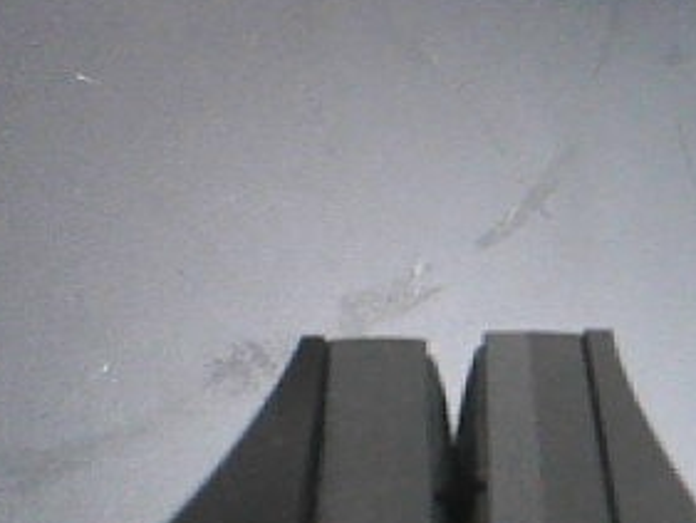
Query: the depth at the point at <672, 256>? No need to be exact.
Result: 0.32 meters.
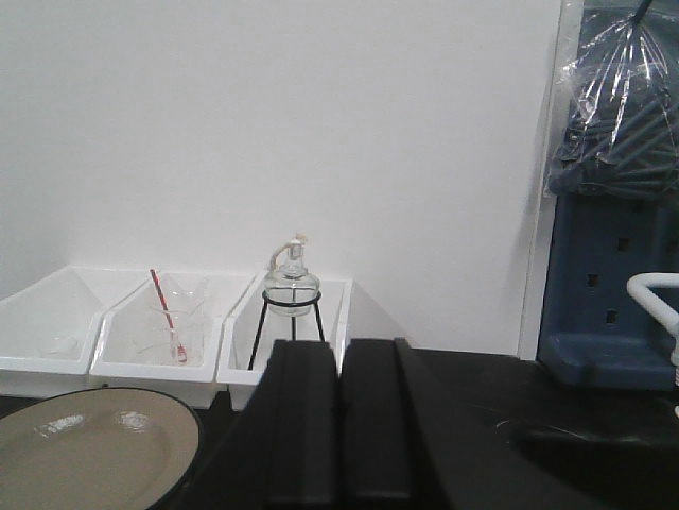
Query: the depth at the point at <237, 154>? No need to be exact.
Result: 0.80 meters.
